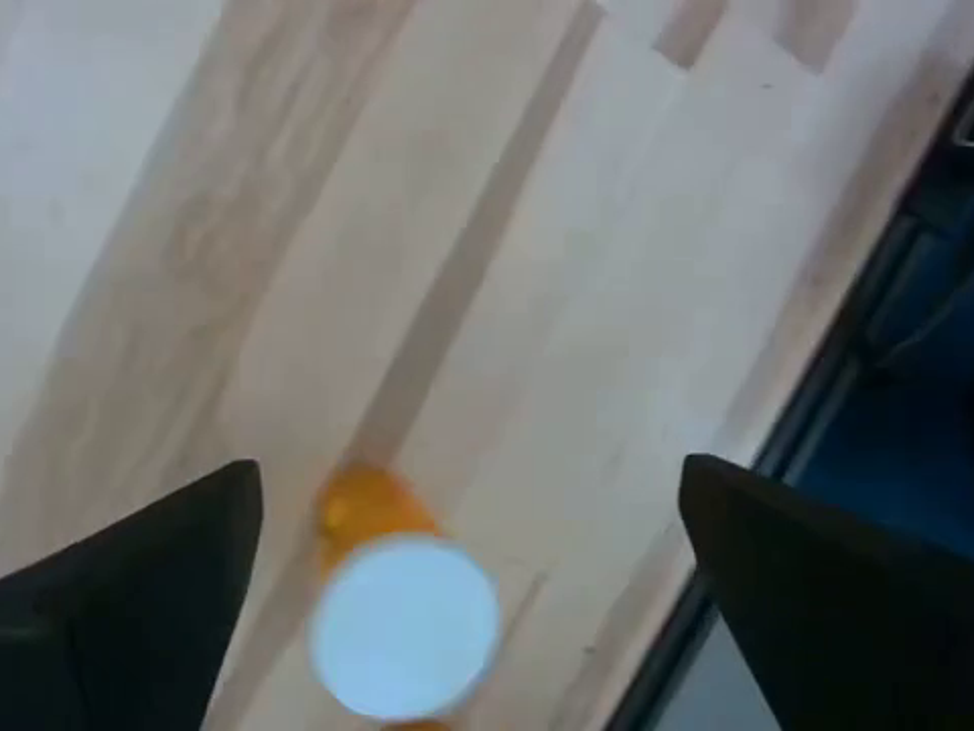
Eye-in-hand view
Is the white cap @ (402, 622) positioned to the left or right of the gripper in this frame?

left

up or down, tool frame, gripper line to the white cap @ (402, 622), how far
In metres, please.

down: 0.052 meters

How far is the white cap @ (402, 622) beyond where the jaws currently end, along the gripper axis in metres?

approximately 0.028 meters

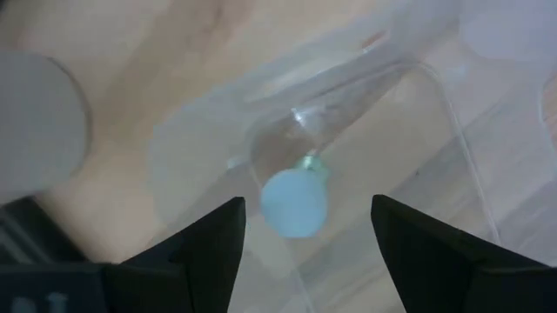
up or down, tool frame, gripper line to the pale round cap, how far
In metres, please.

up: 0.003 meters

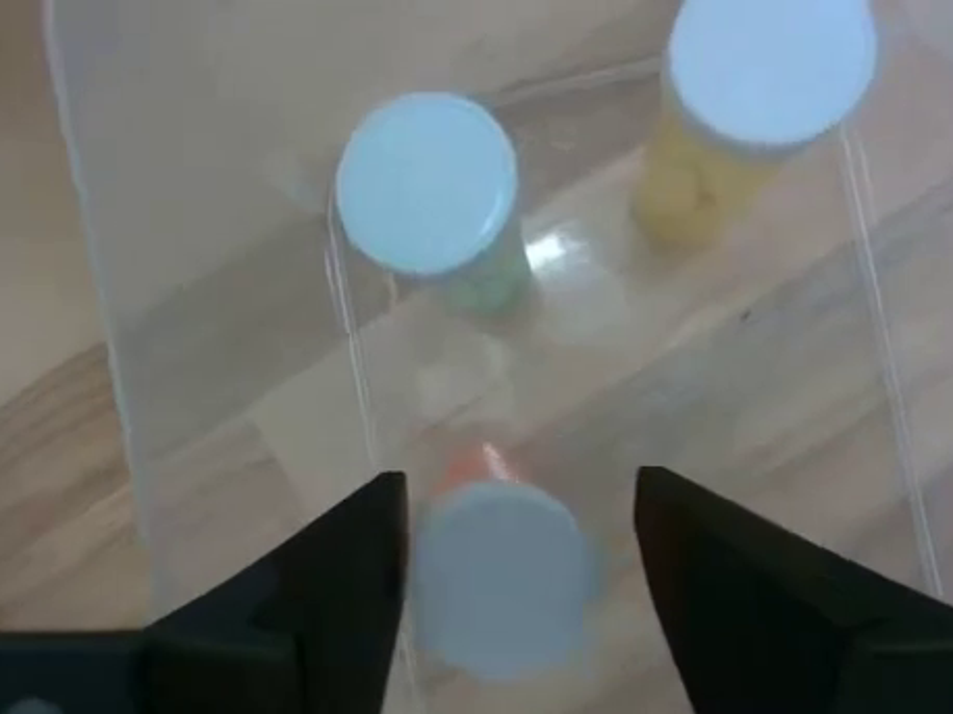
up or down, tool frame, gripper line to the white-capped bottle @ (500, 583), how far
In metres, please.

down: 0.017 meters

